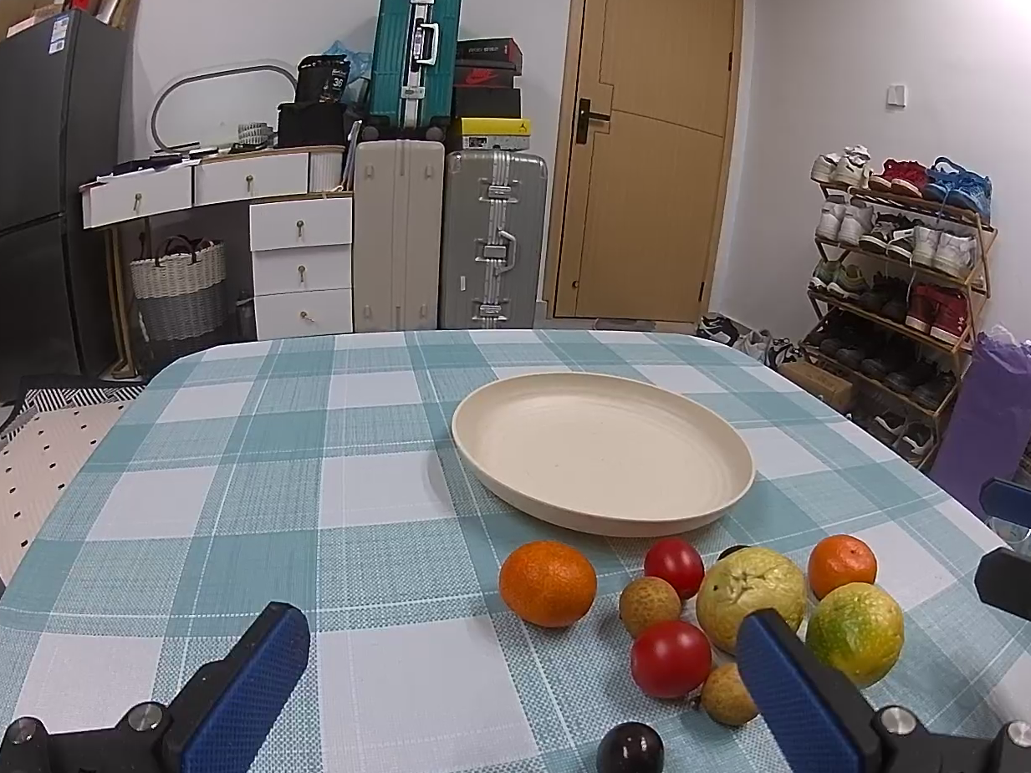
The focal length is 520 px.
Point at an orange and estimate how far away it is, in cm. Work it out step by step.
Position in the image: (547, 582)
Opposite edges: (501, 568), (594, 599)
Size in pixels = √((594 − 501)² + (599 − 568)²) = 98 px
Physical size ≈ 4.0 cm
Depth = focal length × physical size / size in pixels = 520 × 4.0 / 98 = 21.2 cm
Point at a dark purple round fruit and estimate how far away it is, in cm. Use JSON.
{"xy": [630, 755], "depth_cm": 14.1}
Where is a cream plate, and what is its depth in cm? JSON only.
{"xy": [599, 454], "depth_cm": 34.7}
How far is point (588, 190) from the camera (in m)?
2.08
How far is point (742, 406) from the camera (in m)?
0.46
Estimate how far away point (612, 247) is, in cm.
226.0
